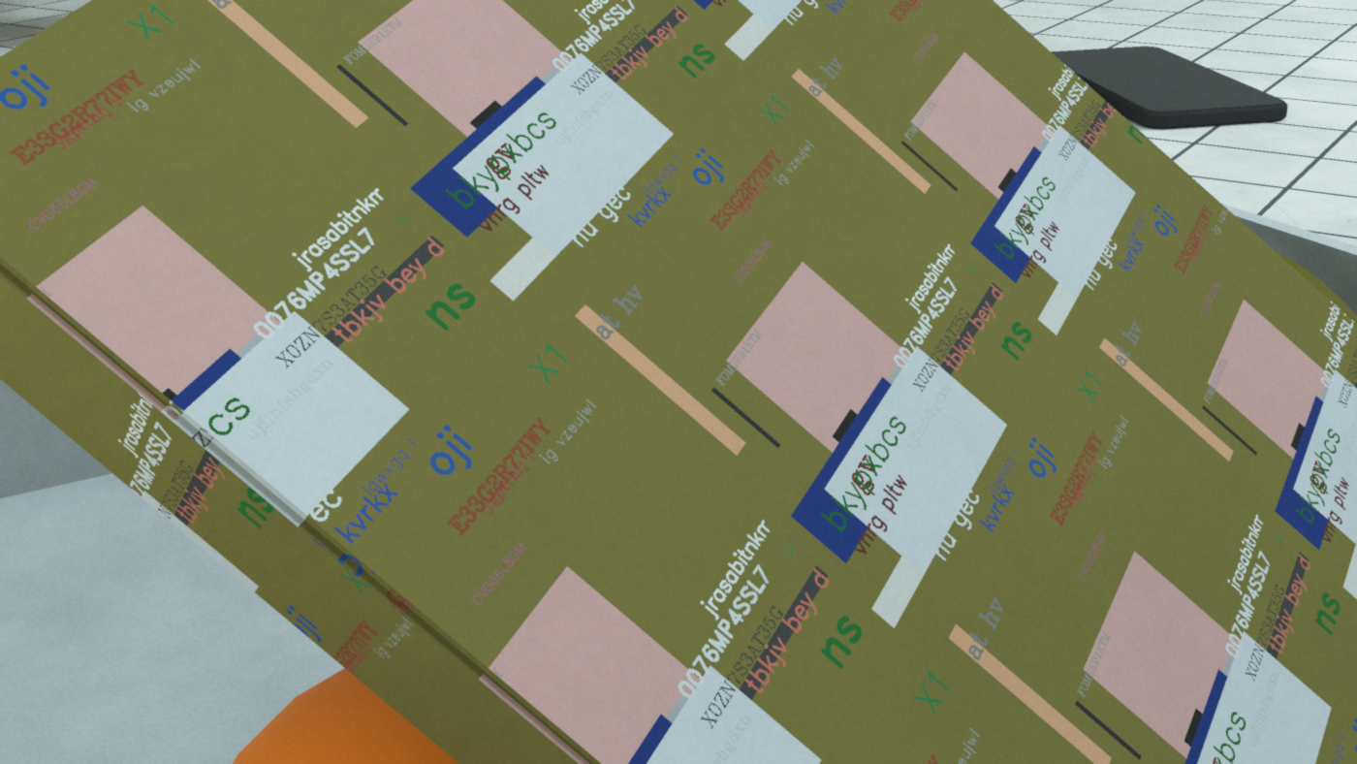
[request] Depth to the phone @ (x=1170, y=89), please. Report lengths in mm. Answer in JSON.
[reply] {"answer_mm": 742}
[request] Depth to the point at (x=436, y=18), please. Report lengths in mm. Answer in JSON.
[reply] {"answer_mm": 177}
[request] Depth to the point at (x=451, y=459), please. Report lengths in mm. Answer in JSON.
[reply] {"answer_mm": 151}
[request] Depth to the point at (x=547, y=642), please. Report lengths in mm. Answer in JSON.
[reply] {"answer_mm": 147}
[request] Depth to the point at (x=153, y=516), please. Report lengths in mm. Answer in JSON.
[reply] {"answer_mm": 375}
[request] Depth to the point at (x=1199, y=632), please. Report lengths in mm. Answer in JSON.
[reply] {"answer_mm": 187}
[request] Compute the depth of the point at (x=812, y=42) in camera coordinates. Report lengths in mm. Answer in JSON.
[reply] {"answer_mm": 206}
